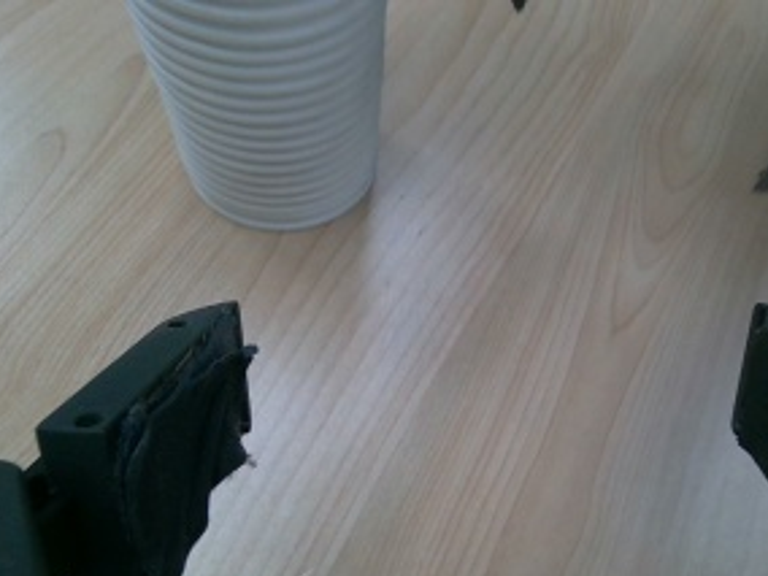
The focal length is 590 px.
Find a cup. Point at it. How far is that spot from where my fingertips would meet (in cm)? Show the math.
Where the fingertips would meet: pixel (484, 335), depth ≈ 11.2 cm
Cup: pixel (266, 66), depth ≈ 15.1 cm
Forward = object depth - fingertip depth = 15.1 - 11.2 = 3.9 cm
Right of the fingertips ≈ -5.3 cm
Down from the fingertips ≈ -6.9 cm
Total distance = √(forward² + right² + down²) = √(3.9² + (-5.3)² + (-6.9)²) = 9.5 cm
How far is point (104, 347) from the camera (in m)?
0.19
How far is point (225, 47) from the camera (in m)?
0.15
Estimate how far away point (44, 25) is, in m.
0.25
